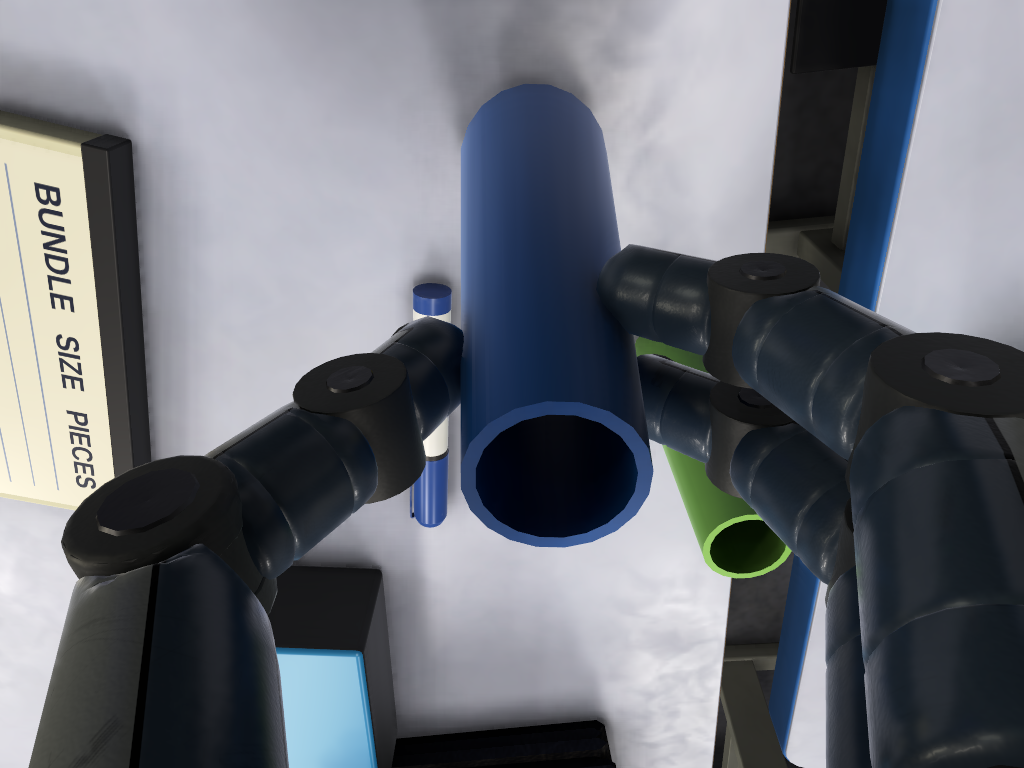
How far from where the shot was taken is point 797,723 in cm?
47.3

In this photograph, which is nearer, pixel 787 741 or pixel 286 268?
pixel 286 268

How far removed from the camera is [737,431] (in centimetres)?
10.8

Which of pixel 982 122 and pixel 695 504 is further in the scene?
pixel 982 122

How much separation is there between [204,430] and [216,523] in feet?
0.96

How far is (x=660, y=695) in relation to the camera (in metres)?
0.46

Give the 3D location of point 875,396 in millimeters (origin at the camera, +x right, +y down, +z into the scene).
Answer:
(40, 1, 73)

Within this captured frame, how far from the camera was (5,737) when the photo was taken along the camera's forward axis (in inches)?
19.75

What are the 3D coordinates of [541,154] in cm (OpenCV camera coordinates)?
(0.8, -5.9, 17.0)

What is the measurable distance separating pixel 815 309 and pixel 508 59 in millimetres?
203

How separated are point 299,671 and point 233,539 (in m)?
0.31

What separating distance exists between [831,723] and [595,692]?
427mm

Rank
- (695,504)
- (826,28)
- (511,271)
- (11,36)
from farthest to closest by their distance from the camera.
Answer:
(826,28)
(11,36)
(695,504)
(511,271)

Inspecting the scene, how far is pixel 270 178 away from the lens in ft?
0.90

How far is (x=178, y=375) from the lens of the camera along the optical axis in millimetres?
328

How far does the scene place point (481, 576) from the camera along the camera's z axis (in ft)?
1.31

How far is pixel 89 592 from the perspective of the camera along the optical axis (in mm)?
72

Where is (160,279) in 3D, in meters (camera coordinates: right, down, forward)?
(-0.160, -0.048, 0.301)

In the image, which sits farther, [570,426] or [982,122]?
[982,122]

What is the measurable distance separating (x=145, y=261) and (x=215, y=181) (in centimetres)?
5.4

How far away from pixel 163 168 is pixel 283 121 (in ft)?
0.19

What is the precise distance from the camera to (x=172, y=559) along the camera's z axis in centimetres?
7.5

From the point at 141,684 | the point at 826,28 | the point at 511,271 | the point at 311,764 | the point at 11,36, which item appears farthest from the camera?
the point at 826,28
